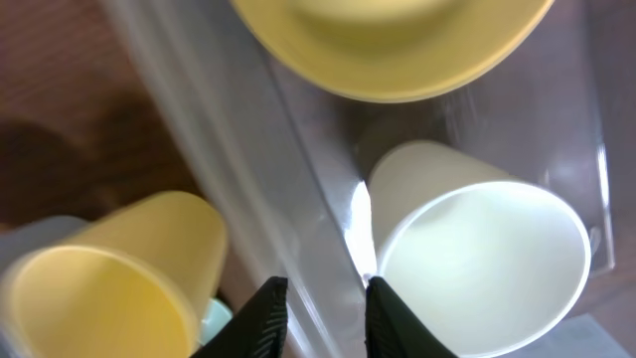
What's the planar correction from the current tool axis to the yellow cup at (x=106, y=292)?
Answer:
Left: 4.3 inches; down: 2.1 inches
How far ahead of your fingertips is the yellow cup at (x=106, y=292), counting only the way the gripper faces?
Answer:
About 2.0 inches
